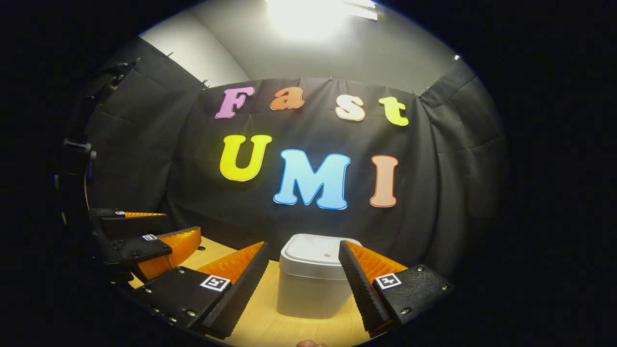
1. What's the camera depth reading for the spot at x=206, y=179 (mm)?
742mm
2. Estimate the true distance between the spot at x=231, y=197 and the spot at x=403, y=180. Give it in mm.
913mm
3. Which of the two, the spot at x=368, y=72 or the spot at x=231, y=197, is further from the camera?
The spot at x=368, y=72
